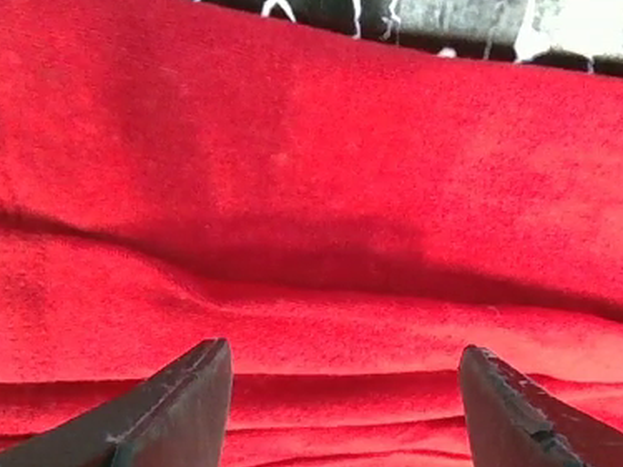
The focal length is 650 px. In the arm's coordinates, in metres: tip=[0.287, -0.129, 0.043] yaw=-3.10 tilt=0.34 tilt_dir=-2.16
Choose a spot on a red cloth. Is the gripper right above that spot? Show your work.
Red cloth: pixel (138, 175)
Where the gripper would land: (325, 291)
Gap right in the image ~ -0.042 m
Gap up in the image ~ 0.036 m
Image right, in the arm's axes = (cos(yaw), sin(yaw)) = (cos(-3.10), sin(-3.10)) = (-0.999, -0.042)
Image up, in the arm's axes = (-sin(yaw), cos(yaw)) = (0.042, -0.999)
Move = gap right * image right + gap up * image up = -0.042 * (-0.999, -0.042) + 0.036 * (0.042, -0.999) = (0.043, -0.034) m
Goal = tip + move = (0.287, -0.129) + (0.043, -0.034) = (0.330, -0.163) m
Length of the move = sqrt(0.043**2 + (-0.034)**2) = 0.055 m
Lined up (within 0.02 m)? 0.055 >= 0.02, so no
